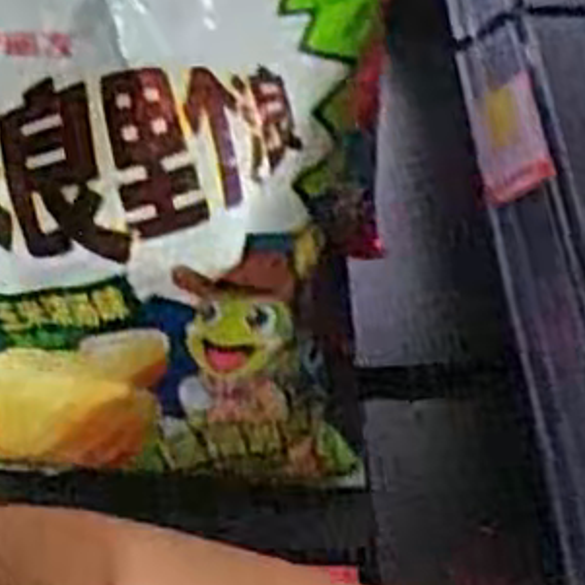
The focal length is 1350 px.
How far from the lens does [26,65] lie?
467mm

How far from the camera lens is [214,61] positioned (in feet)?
1.569

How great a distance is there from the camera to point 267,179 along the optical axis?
19.14 inches

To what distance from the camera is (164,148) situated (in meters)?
0.487

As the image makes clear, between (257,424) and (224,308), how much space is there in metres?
0.057

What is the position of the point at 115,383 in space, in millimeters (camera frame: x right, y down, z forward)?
(-68, 35, 516)

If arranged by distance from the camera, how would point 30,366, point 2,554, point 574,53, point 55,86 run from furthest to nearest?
point 574,53 → point 30,366 → point 55,86 → point 2,554

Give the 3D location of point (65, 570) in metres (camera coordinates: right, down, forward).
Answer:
(-0.062, 0.076, 0.368)

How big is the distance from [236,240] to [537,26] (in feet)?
1.301

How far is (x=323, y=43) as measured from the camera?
0.478m

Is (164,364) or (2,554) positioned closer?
(2,554)

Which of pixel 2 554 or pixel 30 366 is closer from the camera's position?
pixel 2 554

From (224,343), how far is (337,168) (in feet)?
0.253

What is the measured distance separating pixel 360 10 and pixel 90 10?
9.5 cm

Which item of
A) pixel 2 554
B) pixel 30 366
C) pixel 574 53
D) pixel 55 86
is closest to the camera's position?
pixel 2 554

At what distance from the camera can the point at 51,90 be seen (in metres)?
0.469

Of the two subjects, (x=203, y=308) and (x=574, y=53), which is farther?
(x=574, y=53)

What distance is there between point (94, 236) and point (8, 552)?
0.486ft

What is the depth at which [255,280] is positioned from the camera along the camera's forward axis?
0.493m

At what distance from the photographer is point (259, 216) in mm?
488

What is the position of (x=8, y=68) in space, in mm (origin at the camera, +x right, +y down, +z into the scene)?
(-98, -77, 465)

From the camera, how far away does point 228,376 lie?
0.515 meters

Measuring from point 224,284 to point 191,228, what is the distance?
0.024 meters
